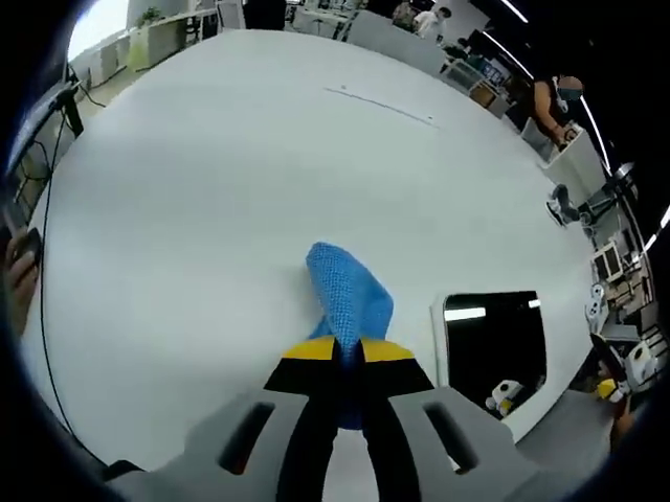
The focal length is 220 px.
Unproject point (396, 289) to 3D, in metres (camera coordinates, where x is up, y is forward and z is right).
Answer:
(-0.037, 0.189, 0.045)

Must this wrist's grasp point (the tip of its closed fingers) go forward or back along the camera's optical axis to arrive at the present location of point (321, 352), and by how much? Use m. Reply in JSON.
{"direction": "back", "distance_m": 0.028}

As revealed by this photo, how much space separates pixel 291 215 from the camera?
0.193 meters

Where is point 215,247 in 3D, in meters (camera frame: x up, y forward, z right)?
(0.000, 0.160, -0.106)

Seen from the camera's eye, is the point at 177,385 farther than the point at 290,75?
No

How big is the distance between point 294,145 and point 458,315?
0.843ft

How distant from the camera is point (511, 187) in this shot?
0.398 m

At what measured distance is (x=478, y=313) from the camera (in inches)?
7.94

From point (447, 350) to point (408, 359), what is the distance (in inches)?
4.67

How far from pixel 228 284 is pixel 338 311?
0.090m

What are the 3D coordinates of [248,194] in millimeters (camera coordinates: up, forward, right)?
(50, 191, -90)

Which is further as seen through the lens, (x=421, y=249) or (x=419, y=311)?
(x=421, y=249)

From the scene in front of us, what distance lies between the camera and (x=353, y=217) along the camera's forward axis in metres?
0.212

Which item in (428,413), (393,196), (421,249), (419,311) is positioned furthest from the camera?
(393,196)

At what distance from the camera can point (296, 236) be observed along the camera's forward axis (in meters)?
0.185

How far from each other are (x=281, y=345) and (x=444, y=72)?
124.18 inches

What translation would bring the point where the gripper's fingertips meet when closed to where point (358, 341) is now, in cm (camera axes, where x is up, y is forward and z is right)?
(0.0, -1.4, 1.0)

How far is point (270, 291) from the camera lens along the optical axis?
0.159m

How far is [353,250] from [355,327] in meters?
0.089

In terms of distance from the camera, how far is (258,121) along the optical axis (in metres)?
0.244

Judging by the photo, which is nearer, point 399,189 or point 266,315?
point 266,315

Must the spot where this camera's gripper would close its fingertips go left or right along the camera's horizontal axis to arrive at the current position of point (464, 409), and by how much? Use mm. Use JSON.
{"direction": "right", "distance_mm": 42}

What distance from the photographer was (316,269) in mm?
144

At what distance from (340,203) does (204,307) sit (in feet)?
0.509

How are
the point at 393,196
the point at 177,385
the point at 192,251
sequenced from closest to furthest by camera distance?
the point at 177,385 < the point at 192,251 < the point at 393,196

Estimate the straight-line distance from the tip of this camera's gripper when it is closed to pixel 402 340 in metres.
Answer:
0.073

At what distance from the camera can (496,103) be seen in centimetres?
281.3
